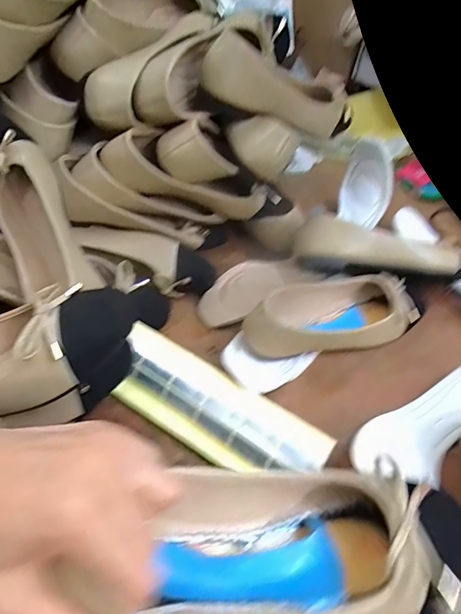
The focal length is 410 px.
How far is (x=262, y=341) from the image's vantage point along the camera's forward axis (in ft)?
1.428

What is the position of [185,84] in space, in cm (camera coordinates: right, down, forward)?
(-5.2, -25.4, 47.0)

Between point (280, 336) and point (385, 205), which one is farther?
point (385, 205)

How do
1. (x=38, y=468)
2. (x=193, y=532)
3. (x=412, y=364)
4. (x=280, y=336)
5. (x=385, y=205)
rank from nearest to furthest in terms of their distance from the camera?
(x=38, y=468), (x=193, y=532), (x=280, y=336), (x=412, y=364), (x=385, y=205)

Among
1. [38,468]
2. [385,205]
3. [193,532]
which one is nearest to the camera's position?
[38,468]

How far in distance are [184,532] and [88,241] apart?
345 millimetres

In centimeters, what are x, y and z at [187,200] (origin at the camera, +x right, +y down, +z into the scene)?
(-5.1, -12.7, 49.3)

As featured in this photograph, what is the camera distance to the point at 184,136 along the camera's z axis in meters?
0.418

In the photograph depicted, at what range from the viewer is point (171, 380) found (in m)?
0.424

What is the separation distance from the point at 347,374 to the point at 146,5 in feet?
1.717

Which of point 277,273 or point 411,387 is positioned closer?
point 411,387

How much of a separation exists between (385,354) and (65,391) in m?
0.351

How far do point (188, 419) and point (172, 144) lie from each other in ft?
0.918

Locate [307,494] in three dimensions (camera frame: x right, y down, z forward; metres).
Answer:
(0.051, 0.126, 0.276)

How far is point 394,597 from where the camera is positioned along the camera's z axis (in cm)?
21.5

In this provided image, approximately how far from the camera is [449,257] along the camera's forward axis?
0.495 meters

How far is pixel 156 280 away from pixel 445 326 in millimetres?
360

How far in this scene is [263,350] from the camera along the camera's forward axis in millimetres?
440

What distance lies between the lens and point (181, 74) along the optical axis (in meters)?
0.458

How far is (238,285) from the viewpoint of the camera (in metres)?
0.519

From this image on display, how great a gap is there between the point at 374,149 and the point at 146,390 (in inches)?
18.11

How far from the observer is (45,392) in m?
0.307

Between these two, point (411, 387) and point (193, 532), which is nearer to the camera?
point (193, 532)
